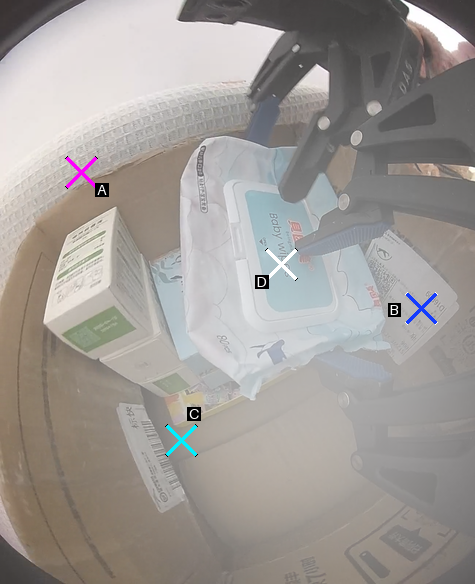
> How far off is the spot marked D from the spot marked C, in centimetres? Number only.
20
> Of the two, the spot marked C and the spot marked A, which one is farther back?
spot marked C
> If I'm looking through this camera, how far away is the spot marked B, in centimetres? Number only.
13
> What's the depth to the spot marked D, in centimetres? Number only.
12
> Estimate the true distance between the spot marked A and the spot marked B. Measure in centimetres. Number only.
30
